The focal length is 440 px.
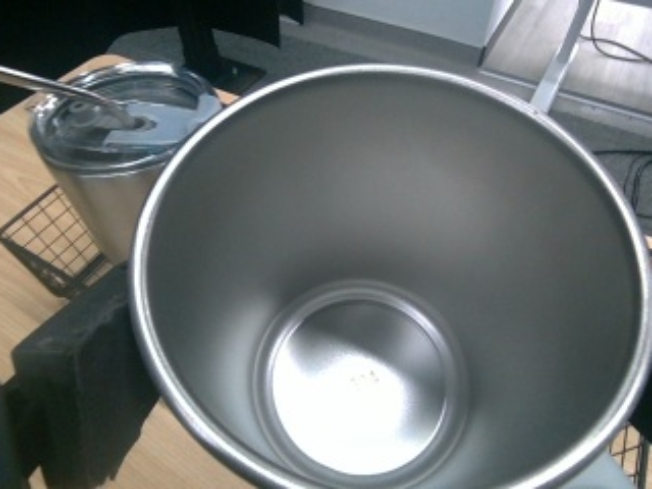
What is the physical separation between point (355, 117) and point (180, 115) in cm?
15.1

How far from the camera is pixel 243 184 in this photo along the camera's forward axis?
9.0cm

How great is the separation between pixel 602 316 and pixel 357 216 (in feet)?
0.175

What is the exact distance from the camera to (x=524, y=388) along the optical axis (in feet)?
0.282

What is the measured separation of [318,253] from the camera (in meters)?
0.109

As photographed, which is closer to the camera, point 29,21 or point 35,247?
point 35,247

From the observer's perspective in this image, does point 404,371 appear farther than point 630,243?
Yes

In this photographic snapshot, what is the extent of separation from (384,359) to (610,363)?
0.052 m

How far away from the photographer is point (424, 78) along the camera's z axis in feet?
0.287

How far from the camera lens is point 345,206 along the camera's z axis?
103 millimetres

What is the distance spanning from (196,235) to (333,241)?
0.036m

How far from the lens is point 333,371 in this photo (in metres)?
0.108

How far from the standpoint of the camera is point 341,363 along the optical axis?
10.9 cm

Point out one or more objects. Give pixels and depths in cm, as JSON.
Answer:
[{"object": "open steel cup", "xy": [384, 286], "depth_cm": 11.7}]

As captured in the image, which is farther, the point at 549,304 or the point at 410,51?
the point at 410,51

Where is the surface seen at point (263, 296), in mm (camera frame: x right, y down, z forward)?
(-14, 12, 104)

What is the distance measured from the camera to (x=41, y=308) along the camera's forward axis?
33.6 cm

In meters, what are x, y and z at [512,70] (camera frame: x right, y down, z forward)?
(0.675, -0.630, 1.578)
